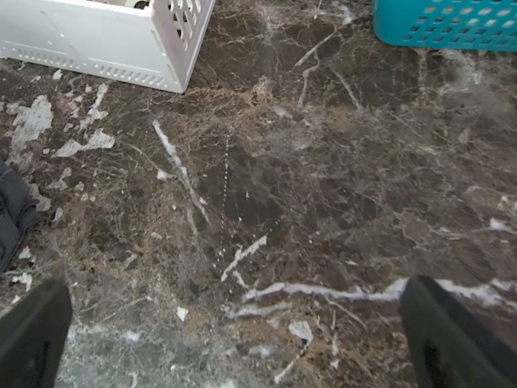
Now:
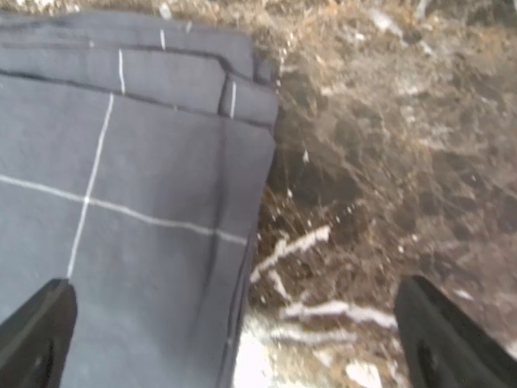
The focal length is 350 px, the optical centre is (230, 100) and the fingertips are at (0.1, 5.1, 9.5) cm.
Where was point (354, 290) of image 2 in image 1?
[286, 273]
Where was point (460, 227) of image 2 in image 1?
[342, 221]
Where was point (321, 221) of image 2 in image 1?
[261, 233]
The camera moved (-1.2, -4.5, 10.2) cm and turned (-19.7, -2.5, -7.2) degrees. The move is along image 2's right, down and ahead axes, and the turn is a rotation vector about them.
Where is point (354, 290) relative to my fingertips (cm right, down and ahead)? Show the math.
Same point in image 1: (286, 273)
Lens distortion: small
With the camera's turn undone = (286, 273) rotated by (19.7, 2.5, 7.2) degrees = (282, 147)
Shift in y = 147 - 290 = -143 px
Pixels from centre = 147 - 100 = 47 px
Depth = (focal length × move down - pixels from centre × move ahead) / shift = (350 × (-4.5) - 47 × 10.2) / (-143) = (-1575 - 479.4) / (-143) = -2054.4 / (-143) = 14.4 cm
Right of the camera ≈ 5.1 cm
Down from the camera ≈ 7.3 cm
Offset = (right, down, depth) - fingertips = (5.1, 7.3, 14.4) - (0.1, 5.1, 9.5) = (5.0, 2.2, 4.9) cm
Would closing now pinch that exact spot? no
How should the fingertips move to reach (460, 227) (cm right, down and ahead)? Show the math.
Same point in image 1: (342, 221)
Lens distortion: small
With the camera's turn undone = (342, 221) rotated by (19.7, 2.5, 7.2) degrees = (344, 110)
Shift in y = 110 - 227 = -117 px
Pixels from centre = 110 - 100 = 10 px
Depth = (focal length × move down - pixels from centre × move ahead) / shift = (350 × (-4.5) - 10 × 10.2) / (-117) = (-1575 - 102) / (-117) = -1677 / (-117) = 14.3 cm
Right of the camera ≈ 9.4 cm
Down from the camera ≈ 4.9 cm
Offset = (right, down, depth) - fingertips = (9.4, 4.9, 14.3) - (0.1, 5.1, 9.5) = (9.3, -0.2, 4.8) cm
Would closing now pinch that exact spot? no
